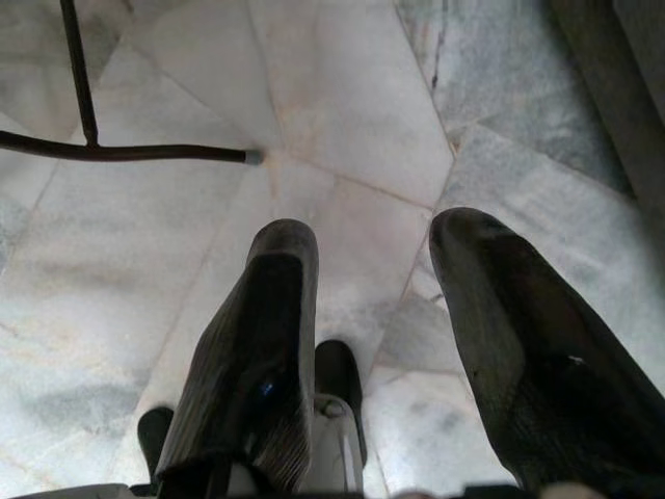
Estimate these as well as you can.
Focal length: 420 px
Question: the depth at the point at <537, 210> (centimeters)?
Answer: 67.0

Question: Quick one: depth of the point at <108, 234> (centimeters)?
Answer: 71.8

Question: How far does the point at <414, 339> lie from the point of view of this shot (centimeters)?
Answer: 65.1

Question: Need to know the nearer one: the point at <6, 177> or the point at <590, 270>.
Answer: point at <590, 270>

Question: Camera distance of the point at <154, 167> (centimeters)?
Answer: 72.8

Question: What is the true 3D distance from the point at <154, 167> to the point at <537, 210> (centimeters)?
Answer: 64.6

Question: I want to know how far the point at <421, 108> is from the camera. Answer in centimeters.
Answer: 70.7

